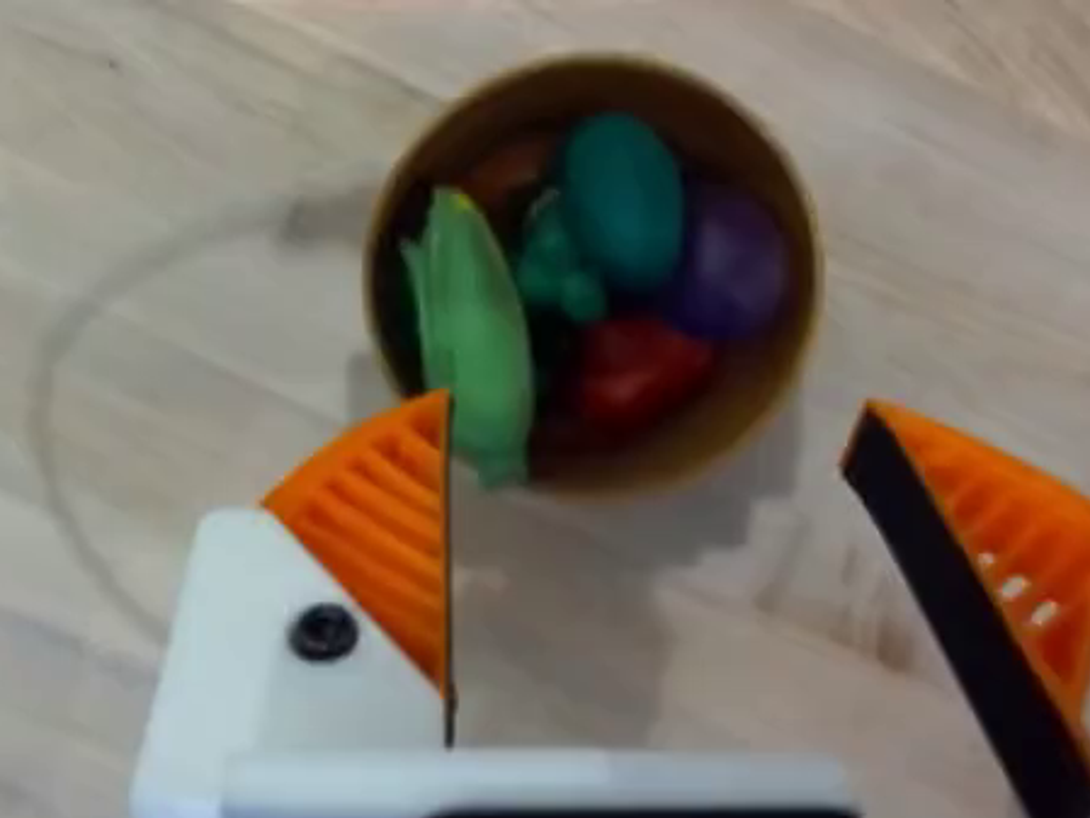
- Could you tell me how long the vegetable is in the real world?
- Probably 10.4 centimeters.
- the vegetable, width
- I'd say 3.7 centimeters.
- How far away from the viewer does the vegetable sit?
- Roughly 28.3 centimeters from the viewpoint.
